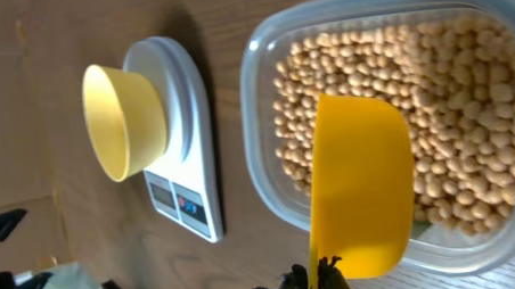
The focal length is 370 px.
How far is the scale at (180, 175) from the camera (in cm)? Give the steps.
Real span ≈ 22.0 cm
Edges: (156, 36), (194, 233)
Apparent span = sqrt((194 - 156)^2 + (233 - 36)^2) = 201 px
Depth = focal length * real span / apparent span = 370 * 22.0 / 201 = 40.5 cm
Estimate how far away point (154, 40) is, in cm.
37.7
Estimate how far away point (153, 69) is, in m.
0.37
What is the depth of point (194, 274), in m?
0.50
